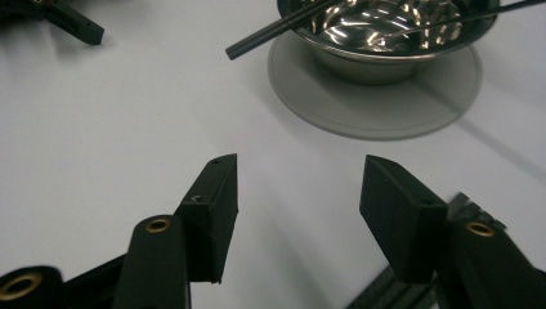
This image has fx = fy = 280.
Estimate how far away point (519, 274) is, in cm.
5.2
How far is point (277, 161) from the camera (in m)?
0.180
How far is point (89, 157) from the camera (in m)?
0.195
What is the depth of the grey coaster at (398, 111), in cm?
19.5
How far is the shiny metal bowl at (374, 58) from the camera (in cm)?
15.0
